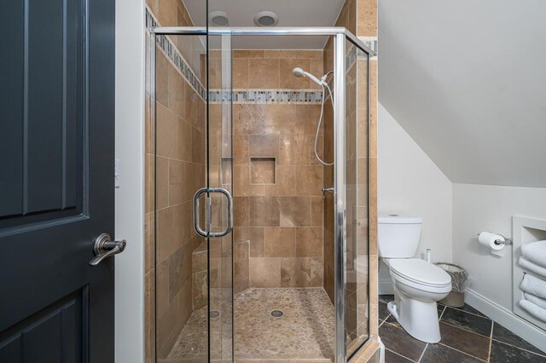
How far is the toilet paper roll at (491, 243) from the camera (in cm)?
177.0
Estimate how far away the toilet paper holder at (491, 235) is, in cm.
171.7
